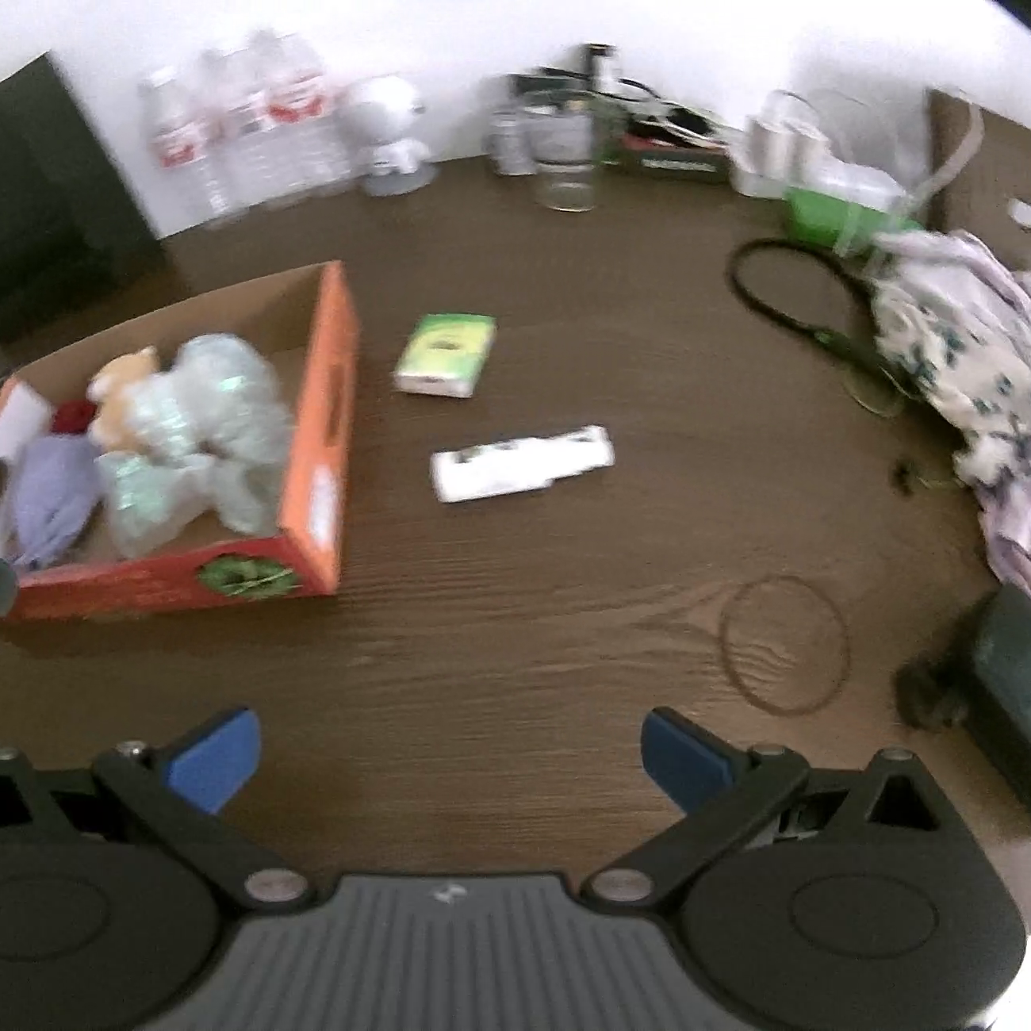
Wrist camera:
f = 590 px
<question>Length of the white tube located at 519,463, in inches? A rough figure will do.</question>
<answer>4 inches.</answer>
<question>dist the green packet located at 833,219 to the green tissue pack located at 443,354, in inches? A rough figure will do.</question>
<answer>16 inches.</answer>
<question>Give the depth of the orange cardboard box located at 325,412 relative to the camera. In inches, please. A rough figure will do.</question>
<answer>13 inches.</answer>
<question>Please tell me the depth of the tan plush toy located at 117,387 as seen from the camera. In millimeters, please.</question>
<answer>368 millimeters.</answer>
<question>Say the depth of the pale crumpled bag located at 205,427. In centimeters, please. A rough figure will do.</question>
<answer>34 centimeters.</answer>
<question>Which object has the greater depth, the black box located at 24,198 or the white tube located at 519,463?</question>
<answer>The black box.</answer>
